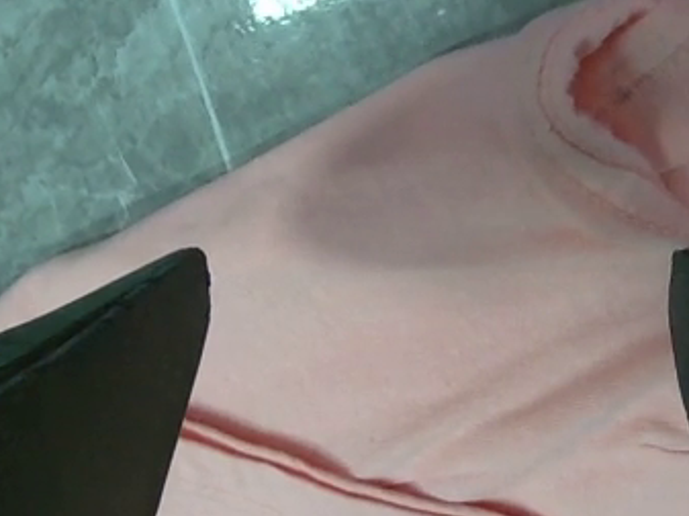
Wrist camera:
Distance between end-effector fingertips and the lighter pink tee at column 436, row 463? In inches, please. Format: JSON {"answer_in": 3}
